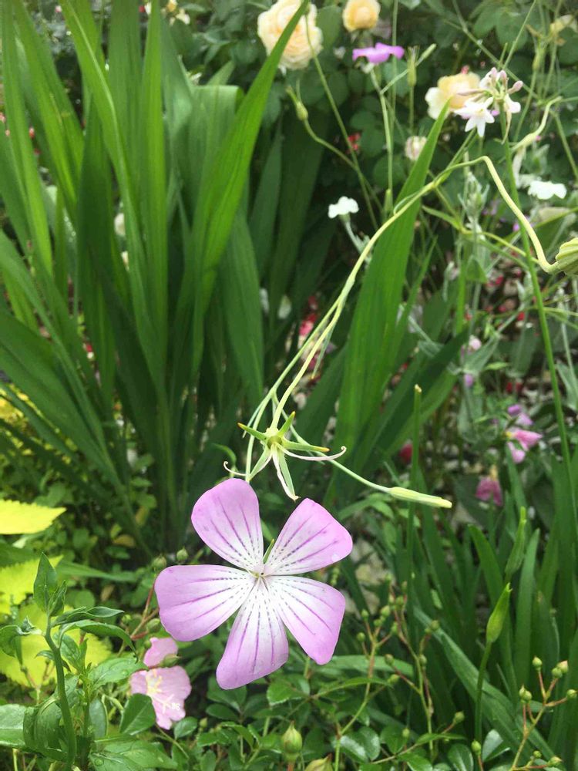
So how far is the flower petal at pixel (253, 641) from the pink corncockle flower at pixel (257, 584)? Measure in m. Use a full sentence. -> The straight-line distance between the flower petal at pixel (253, 641) and the pink corncockle flower at pixel (257, 584) is 0.018 m.
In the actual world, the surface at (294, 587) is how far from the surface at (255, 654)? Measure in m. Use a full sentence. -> As the crow flies, the surface at (294, 587) to the surface at (255, 654) is 0.022 m.
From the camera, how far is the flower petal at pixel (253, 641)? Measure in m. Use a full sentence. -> Seen from the camera, the flower petal at pixel (253, 641) lies at a depth of 0.246 m.
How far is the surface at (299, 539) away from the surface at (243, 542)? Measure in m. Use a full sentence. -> distance from the surface at (299, 539) to the surface at (243, 542) is roughly 0.016 m
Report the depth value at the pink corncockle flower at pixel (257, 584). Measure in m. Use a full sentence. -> The pink corncockle flower at pixel (257, 584) lies at roughly 0.259 m from the camera.
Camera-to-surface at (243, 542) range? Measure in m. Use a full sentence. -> The camera depth at the surface at (243, 542) is 0.253 m.
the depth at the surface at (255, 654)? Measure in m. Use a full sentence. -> The surface at (255, 654) has a depth from the camera of 0.245 m.
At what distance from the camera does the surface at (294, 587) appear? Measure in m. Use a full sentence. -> Relative to the camera, the surface at (294, 587) sits at a depth of 0.257 m.
